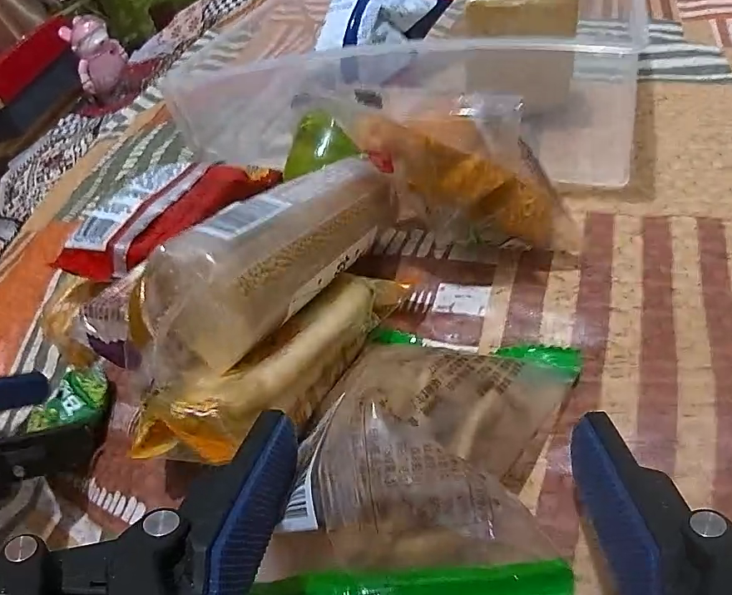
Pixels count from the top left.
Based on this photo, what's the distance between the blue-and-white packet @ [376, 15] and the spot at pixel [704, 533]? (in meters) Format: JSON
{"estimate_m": 0.30}
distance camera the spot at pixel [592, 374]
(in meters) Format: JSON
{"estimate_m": 0.14}
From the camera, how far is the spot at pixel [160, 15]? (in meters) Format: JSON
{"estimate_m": 1.18}
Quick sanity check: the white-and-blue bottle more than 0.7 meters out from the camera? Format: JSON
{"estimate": null}
